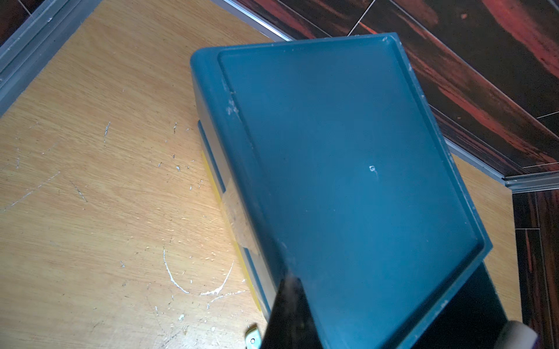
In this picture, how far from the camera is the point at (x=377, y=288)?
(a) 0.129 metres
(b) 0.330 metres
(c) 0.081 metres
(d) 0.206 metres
a
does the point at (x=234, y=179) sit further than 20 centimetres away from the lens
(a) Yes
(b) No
b
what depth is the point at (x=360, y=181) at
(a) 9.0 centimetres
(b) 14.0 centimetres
b
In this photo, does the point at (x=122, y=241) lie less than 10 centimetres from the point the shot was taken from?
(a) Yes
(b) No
b
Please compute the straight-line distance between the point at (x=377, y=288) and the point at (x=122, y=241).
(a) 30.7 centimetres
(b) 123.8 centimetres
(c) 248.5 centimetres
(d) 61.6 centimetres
a
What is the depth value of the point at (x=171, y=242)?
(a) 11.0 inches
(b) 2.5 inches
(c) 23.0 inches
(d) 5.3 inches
a
